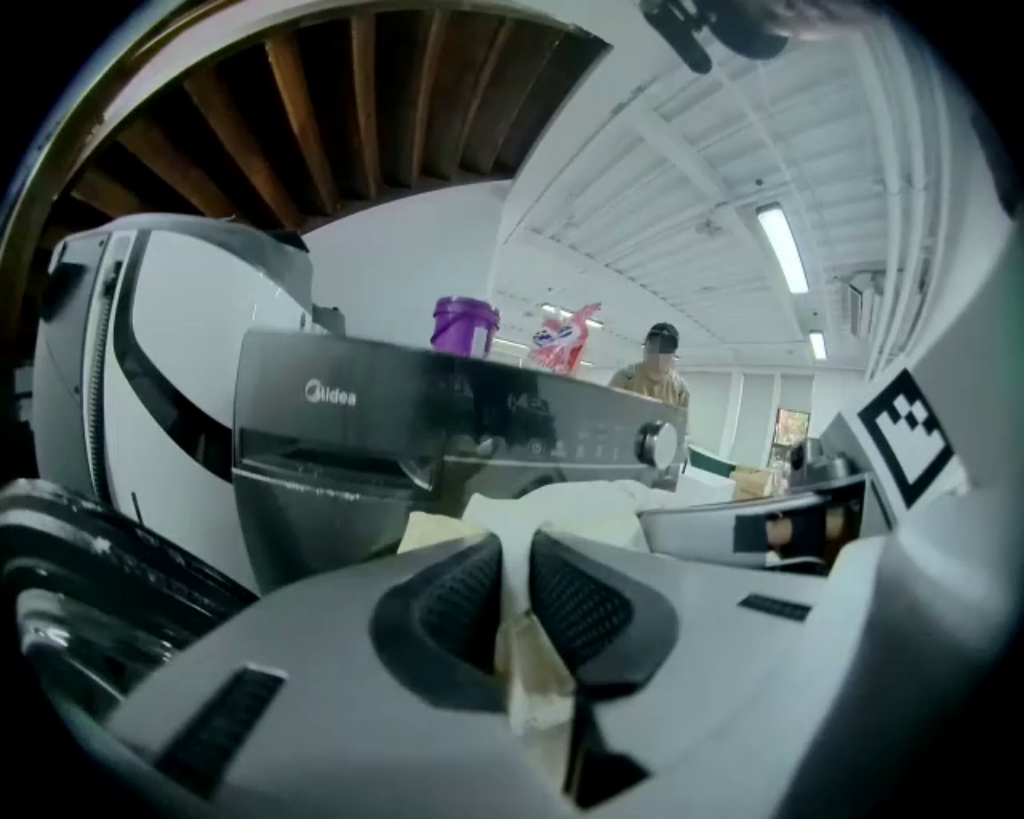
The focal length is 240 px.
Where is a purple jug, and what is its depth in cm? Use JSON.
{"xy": [466, 325], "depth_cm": 50.4}
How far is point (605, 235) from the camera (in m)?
2.002
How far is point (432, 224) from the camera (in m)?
1.316
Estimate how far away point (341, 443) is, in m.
0.170
